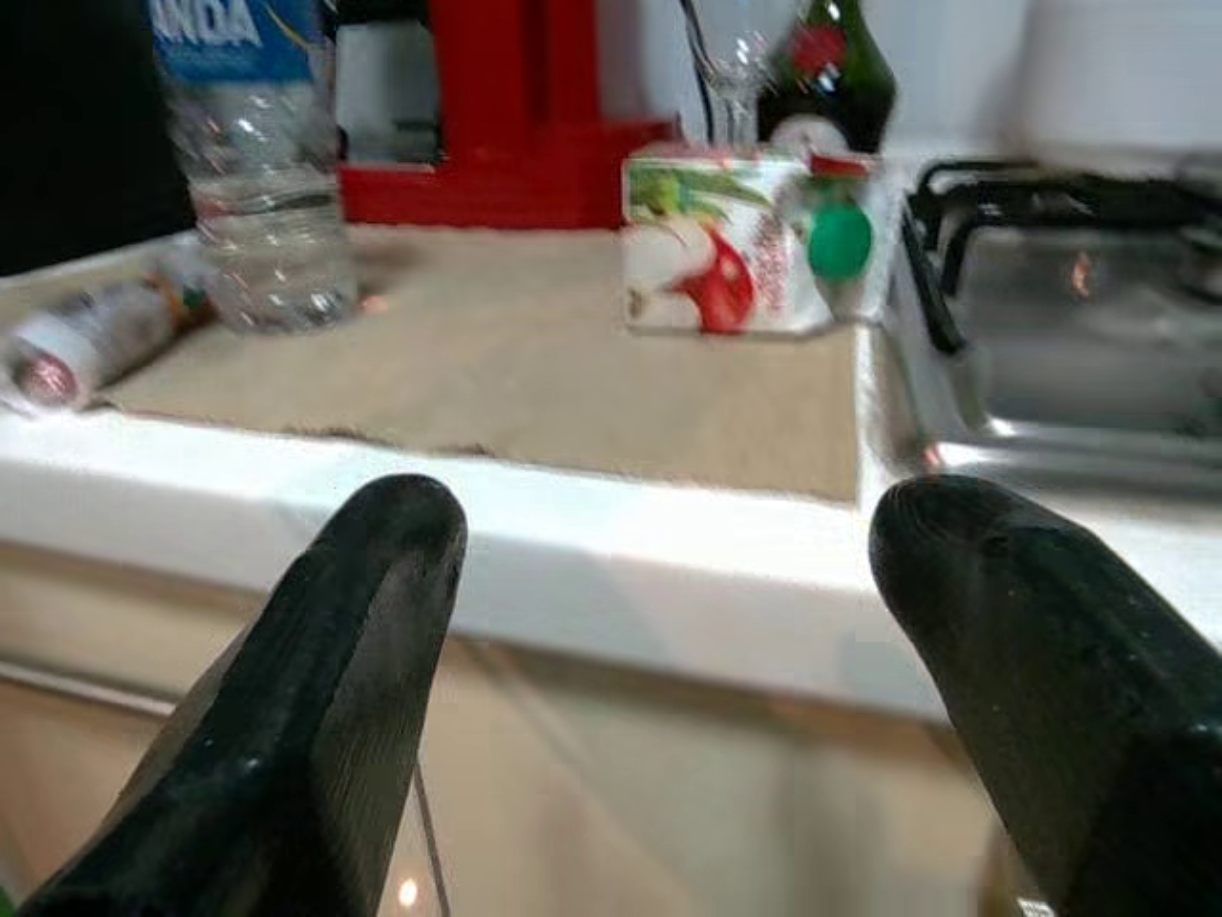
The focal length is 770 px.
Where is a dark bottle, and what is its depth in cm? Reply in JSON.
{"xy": [833, 77], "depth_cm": 52.6}
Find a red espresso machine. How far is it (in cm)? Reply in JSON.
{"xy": [531, 153], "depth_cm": 50.6}
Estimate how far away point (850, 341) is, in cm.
30.2
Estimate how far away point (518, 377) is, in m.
0.276
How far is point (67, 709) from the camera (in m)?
0.313
